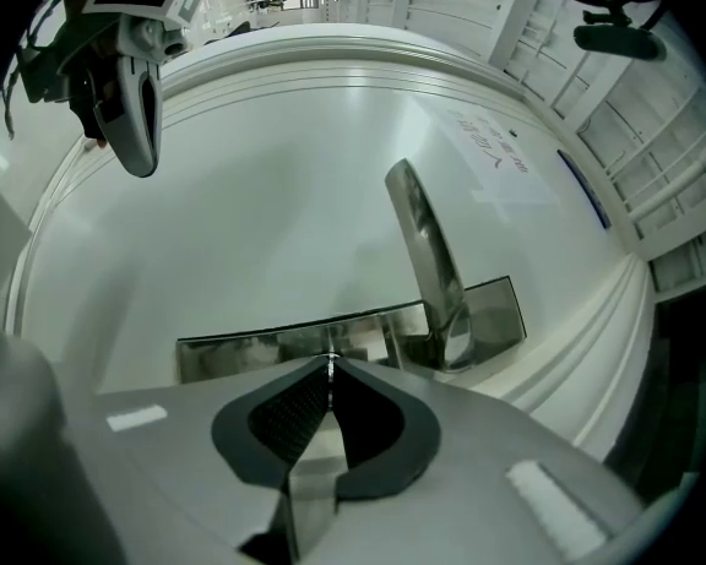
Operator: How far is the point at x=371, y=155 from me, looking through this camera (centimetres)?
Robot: 20.4 cm
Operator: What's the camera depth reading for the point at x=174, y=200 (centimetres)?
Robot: 16.2 cm
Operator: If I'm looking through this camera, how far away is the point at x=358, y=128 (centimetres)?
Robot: 21.8 cm
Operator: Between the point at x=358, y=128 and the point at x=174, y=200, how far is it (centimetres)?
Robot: 27.6 cm
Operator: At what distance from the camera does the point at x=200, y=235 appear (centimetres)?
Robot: 15.4 cm
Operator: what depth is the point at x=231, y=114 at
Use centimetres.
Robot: 21.5 cm
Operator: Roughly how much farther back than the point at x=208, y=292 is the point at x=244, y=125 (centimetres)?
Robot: 6.4 cm
